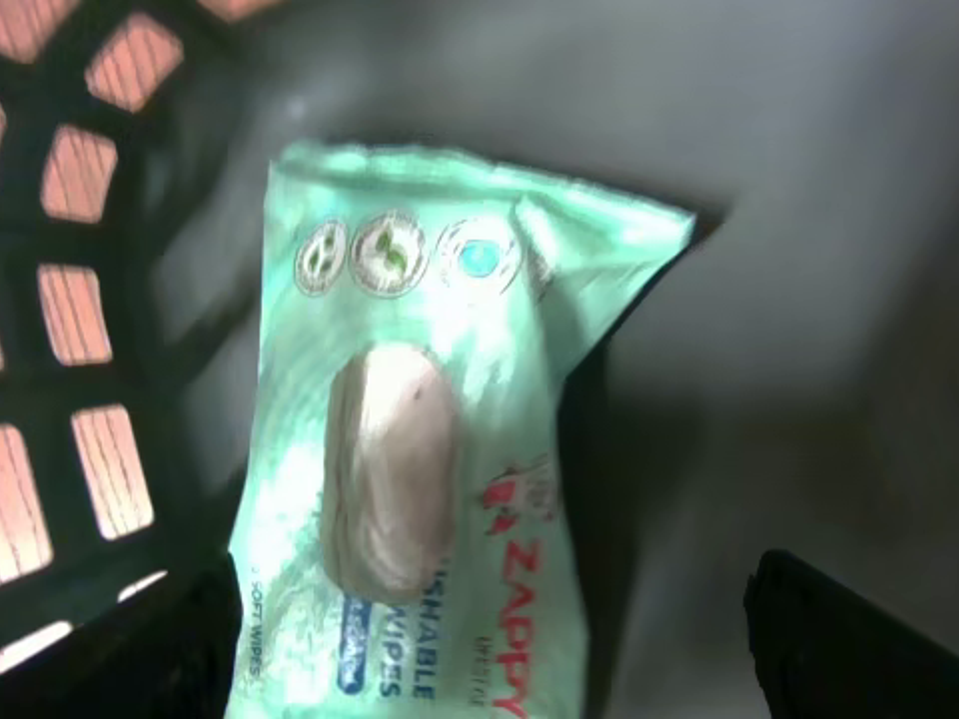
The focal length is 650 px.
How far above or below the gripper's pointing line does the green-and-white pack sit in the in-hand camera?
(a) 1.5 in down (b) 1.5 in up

(b) 1.5 in up

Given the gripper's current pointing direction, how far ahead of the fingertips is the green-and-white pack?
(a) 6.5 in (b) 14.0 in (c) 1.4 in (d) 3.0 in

(c) 1.4 in

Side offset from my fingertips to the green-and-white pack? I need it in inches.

0.1 in left

